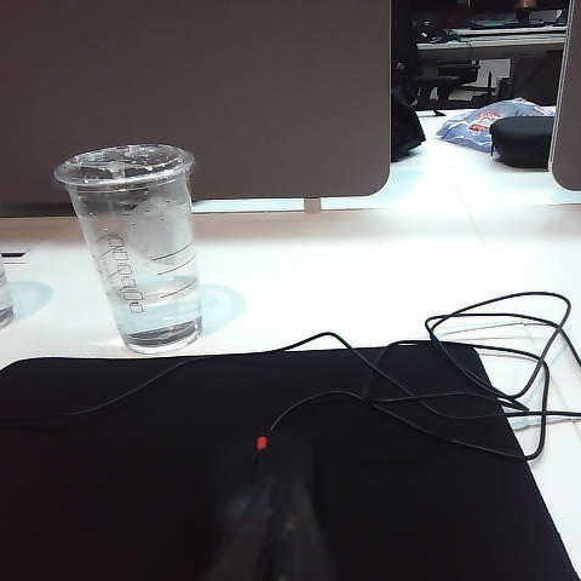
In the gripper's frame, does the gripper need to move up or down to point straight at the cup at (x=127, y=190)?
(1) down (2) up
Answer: 1
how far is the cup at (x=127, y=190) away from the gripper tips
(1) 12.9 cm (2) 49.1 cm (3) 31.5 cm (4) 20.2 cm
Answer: 3
